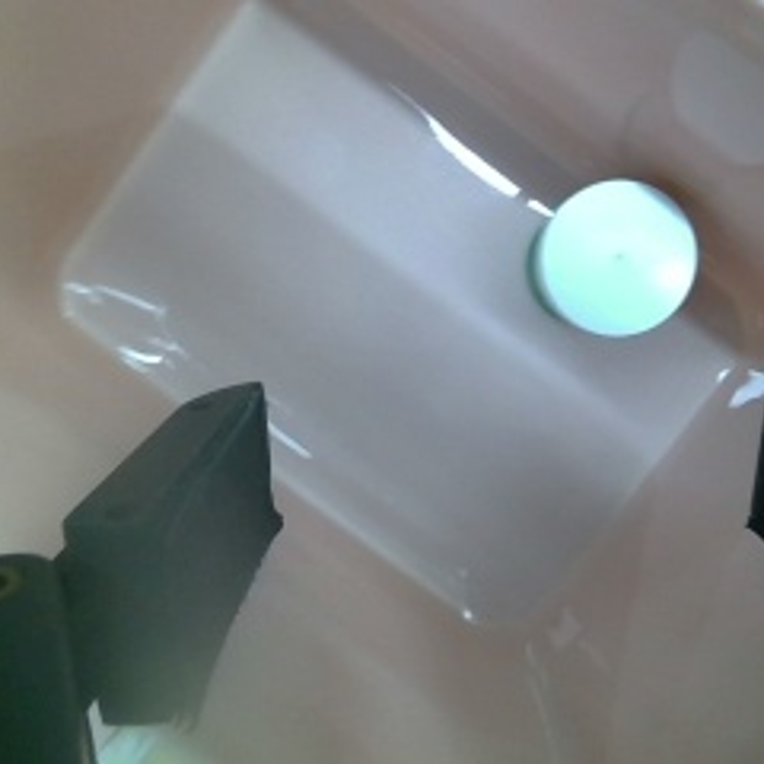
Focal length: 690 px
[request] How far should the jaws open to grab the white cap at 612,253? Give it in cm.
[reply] 4.1 centimetres
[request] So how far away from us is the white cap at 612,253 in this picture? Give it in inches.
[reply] 6.9 inches
